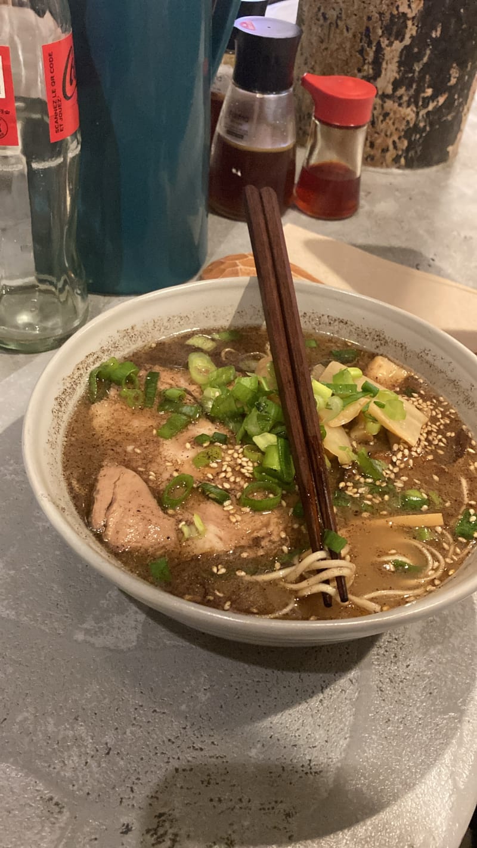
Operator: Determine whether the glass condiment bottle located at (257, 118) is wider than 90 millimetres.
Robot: nope
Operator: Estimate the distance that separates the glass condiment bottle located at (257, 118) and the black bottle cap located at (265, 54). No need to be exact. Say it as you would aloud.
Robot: forty-two millimetres
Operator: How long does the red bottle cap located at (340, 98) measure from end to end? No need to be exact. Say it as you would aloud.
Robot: fifty-three millimetres
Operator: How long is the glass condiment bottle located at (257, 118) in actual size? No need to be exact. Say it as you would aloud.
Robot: one hundred forty-two millimetres
